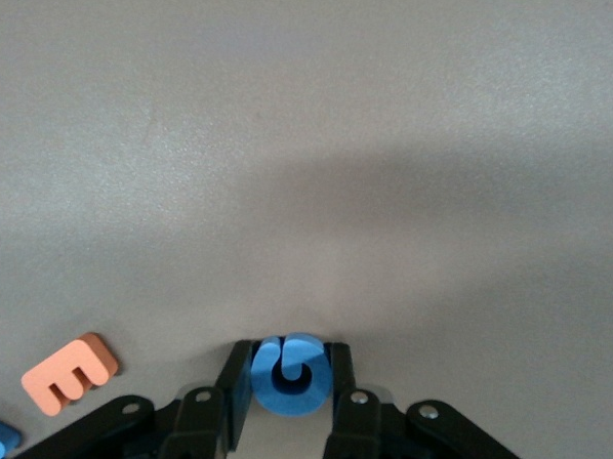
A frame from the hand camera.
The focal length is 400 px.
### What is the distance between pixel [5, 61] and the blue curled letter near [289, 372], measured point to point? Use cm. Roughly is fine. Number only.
16

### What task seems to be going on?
The gripper seems to be picking up or placing foam letter-shaped pieces on a flat surface.

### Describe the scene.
A black two-fingered gripper has a blue, curled letter-like piece between its fingertips, above a plain grey surface. An orange piece shaped like an E or M lies to the left, and part of another blue piece shows at the left edge. The rest of the surface is bare, with soft shadows and reflections.

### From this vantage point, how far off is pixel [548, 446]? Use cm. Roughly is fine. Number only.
16

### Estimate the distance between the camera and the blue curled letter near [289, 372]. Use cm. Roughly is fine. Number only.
15

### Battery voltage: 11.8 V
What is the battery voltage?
11.8 V

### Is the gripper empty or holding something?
The gripper's fingers are around a blue curled piece, which it appears to be holding.

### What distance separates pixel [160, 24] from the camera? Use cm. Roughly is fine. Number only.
14

